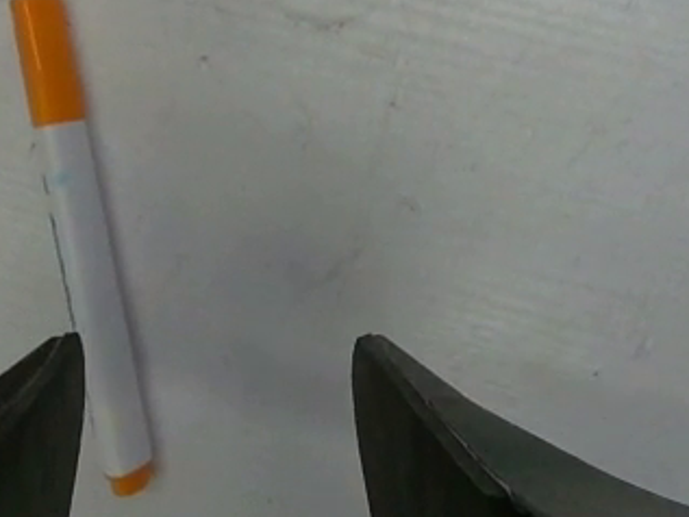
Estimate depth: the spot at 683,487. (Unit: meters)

~0.225 meters

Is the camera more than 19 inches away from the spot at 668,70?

No

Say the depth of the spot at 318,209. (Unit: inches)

~8.1 inches

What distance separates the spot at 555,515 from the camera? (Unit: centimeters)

~7.5 centimeters

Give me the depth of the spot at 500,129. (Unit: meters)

~0.205 meters

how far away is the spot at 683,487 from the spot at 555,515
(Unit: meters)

~0.167 meters

